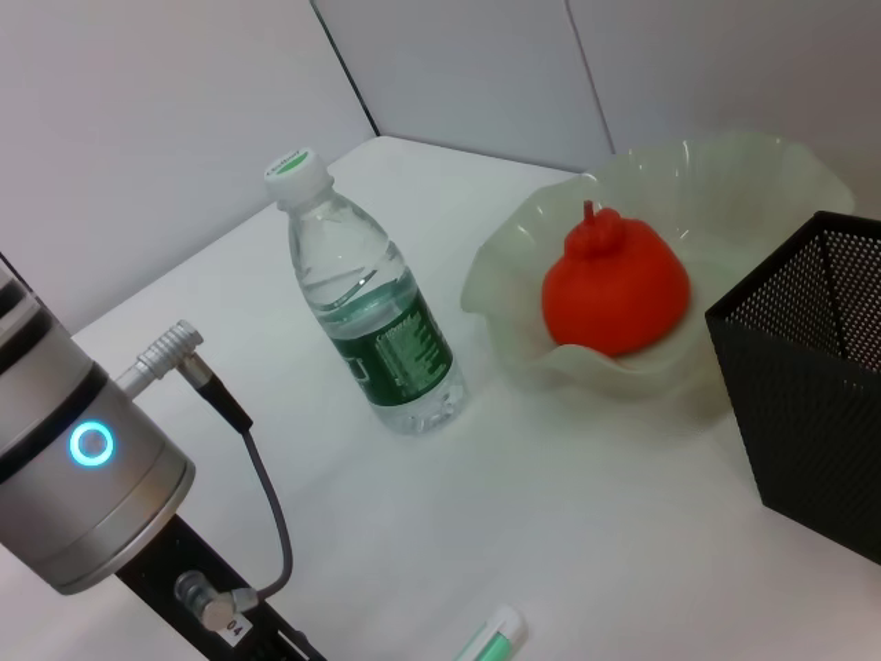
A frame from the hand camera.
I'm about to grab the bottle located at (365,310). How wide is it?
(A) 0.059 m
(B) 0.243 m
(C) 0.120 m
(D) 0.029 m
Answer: (A) 0.059 m
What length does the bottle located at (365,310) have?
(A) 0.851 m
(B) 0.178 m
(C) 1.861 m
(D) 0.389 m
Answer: (B) 0.178 m
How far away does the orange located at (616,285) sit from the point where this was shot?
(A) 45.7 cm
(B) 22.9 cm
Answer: (A) 45.7 cm
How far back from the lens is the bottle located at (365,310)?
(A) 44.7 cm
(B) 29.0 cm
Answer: (A) 44.7 cm
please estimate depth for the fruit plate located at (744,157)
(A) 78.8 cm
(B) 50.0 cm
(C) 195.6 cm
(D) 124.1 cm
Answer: (B) 50.0 cm
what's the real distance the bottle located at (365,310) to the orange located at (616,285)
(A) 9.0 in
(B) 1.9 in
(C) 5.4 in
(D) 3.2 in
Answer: (C) 5.4 in
